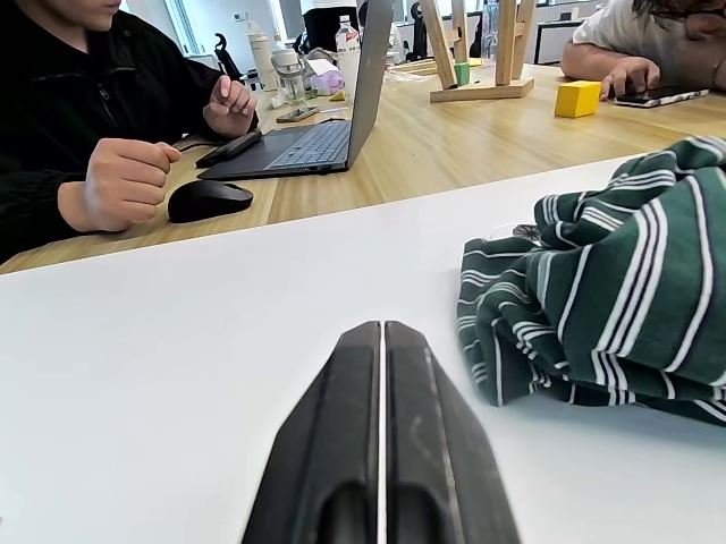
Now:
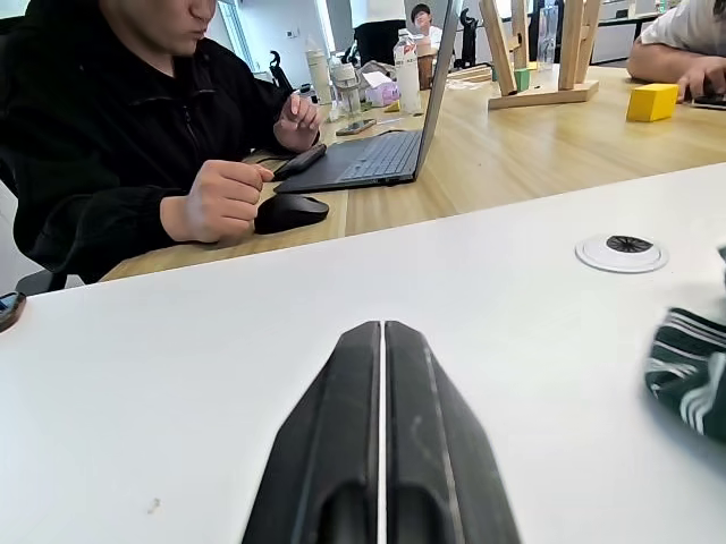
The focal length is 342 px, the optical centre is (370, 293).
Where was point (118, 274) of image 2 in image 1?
[11, 268]
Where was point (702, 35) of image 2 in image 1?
[627, 36]
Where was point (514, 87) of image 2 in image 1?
[454, 81]
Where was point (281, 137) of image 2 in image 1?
[212, 122]
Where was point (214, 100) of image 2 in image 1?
[136, 79]
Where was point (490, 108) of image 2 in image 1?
[432, 100]
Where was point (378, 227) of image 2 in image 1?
[303, 215]
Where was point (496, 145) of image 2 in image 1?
[431, 137]
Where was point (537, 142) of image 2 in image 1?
[470, 134]
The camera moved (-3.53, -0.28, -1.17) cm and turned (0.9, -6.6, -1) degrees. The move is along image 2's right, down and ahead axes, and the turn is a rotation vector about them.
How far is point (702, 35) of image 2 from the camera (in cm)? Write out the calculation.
Match in image 1: (627, 36)
Lens distortion: too large to triangulate
Depth ≈ 65.1 cm
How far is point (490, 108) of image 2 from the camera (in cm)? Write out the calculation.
Match in image 1: (432, 100)
Lens distortion: small
Without the rotation = (432, 100) rotated by (-0.9, 6.6, 1) degrees = (476, 103)
Shift in x = 476 - 490 = -14 px
Pixels from centre = 476 - 370 = 106 px
Depth = (focal length * move right - pixels from centre * move ahead) / shift = (342 * (-3.53) - 106 * (-1.17)) / (-14) = (-1207.26 - (-124.02)) / (-14) = -1083.24 / (-14) = 77.4 cm
